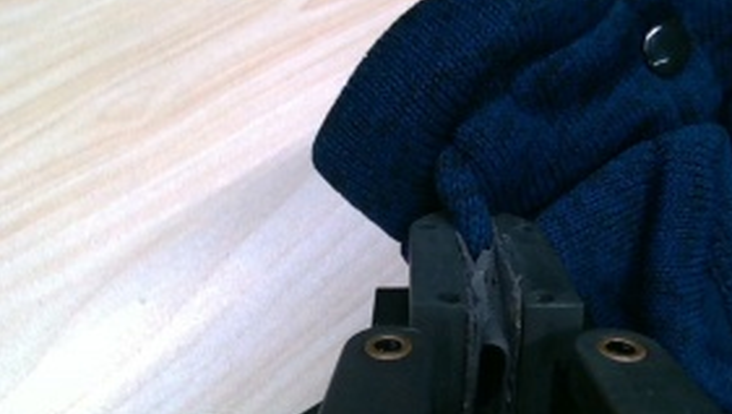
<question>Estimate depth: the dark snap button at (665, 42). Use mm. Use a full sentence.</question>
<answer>The depth of the dark snap button at (665, 42) is 108 mm.</answer>
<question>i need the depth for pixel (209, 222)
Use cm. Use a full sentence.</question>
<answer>Seen from the camera, pixel (209, 222) lies at a depth of 19.1 cm.</answer>
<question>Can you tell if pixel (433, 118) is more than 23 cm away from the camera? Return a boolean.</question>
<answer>False</answer>
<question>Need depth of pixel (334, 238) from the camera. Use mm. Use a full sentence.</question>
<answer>Looking through the camera, pixel (334, 238) is about 189 mm away.</answer>
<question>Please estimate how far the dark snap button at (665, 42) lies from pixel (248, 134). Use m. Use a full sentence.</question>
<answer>The dark snap button at (665, 42) and pixel (248, 134) are 0.140 m apart.</answer>
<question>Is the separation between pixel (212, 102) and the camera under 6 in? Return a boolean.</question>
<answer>False</answer>
